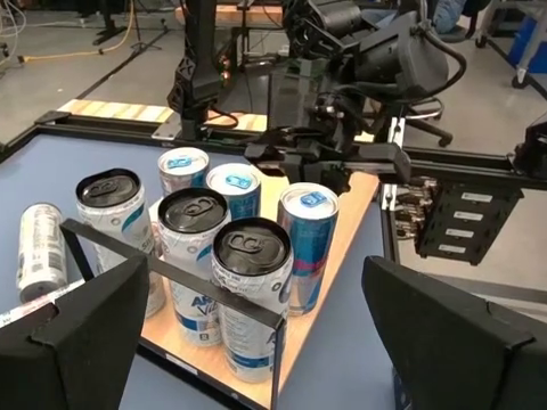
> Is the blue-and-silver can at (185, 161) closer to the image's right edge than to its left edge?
no
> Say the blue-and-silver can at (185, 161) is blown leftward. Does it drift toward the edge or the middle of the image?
the edge
